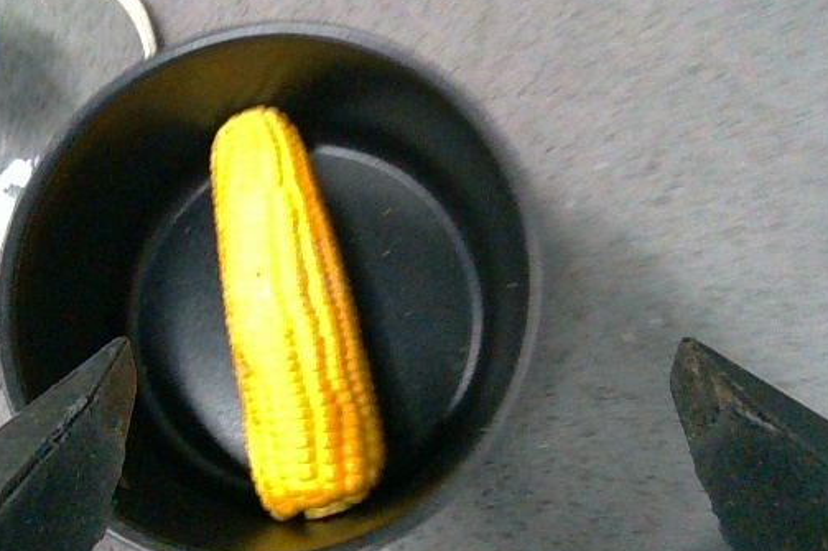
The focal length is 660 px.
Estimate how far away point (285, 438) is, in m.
0.21
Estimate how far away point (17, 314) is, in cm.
20.8
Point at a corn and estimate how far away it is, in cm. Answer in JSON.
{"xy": [305, 382], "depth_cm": 21.7}
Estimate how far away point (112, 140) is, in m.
0.24
